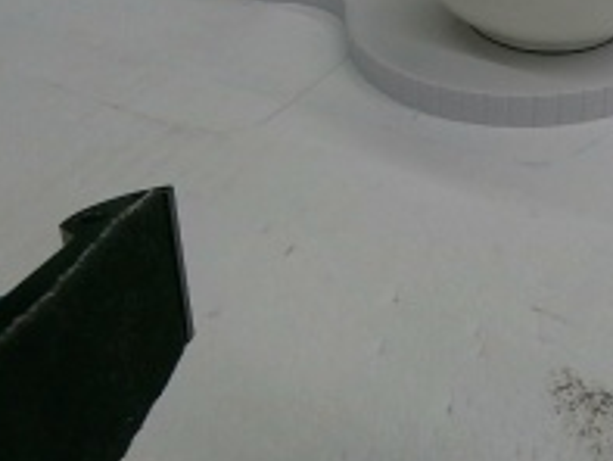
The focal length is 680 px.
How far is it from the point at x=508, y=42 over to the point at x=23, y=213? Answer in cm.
Close to 20.3cm.
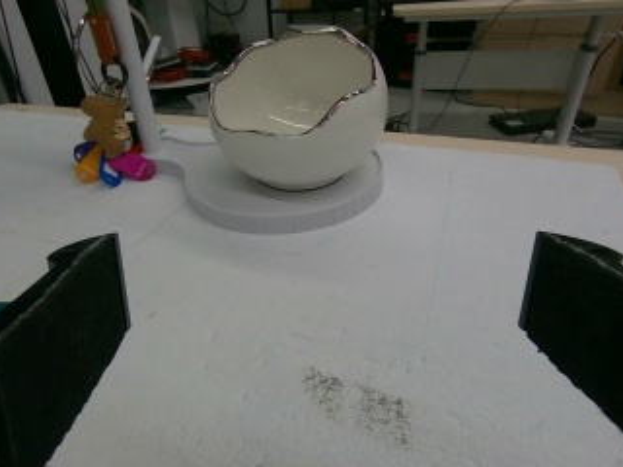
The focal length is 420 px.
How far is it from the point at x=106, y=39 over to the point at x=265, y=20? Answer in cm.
Close to 312.4cm.
